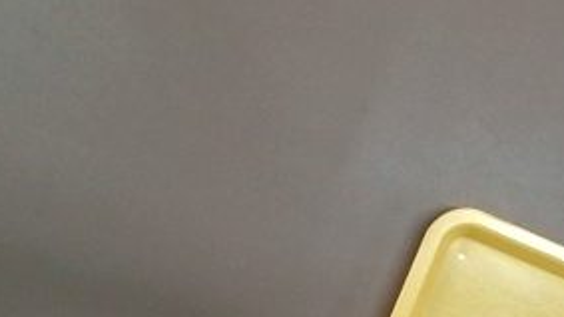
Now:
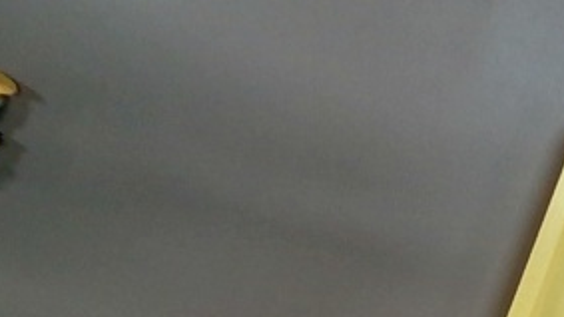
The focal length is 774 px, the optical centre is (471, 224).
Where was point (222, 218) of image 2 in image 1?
[109, 280]
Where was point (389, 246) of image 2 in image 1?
[264, 311]
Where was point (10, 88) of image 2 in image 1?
out of view
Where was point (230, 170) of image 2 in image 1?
[121, 237]
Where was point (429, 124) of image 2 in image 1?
[307, 207]
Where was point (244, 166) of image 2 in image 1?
[135, 234]
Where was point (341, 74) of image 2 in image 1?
[233, 160]
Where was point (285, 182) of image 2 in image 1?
[173, 250]
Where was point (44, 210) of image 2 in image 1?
out of view
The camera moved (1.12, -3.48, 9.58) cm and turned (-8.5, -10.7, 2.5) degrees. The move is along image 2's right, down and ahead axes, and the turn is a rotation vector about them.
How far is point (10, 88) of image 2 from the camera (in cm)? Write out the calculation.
In image 1: out of view, so can't triangulate
Depth by eye ≈ 53.4 cm
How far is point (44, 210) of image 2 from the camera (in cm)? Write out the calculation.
In image 1: out of view, so can't triangulate
Depth by eye ≈ 56.6 cm
